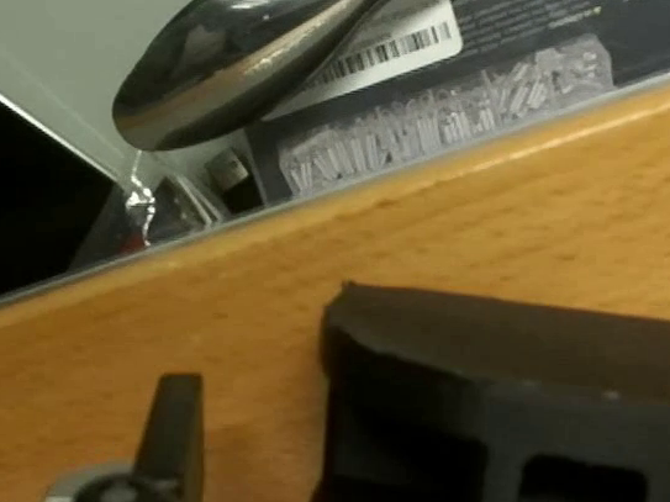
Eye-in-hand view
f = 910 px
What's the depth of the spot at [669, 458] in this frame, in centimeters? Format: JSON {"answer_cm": 12.2}
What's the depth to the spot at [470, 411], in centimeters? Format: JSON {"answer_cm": 12.7}
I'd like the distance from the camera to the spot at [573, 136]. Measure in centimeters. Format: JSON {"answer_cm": 16.3}
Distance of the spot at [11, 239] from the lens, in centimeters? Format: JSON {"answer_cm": 30.4}
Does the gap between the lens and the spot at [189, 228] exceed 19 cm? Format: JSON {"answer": true}
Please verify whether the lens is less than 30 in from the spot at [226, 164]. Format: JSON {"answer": true}
